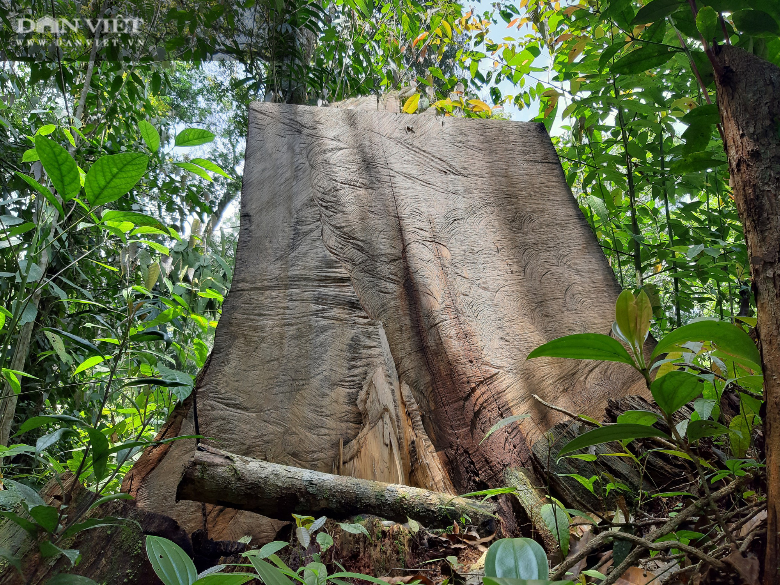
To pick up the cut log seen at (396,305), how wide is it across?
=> 1.80 metres
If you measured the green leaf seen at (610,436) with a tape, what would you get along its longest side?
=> 0.18 metres
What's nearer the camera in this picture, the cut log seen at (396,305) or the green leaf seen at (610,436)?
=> the green leaf
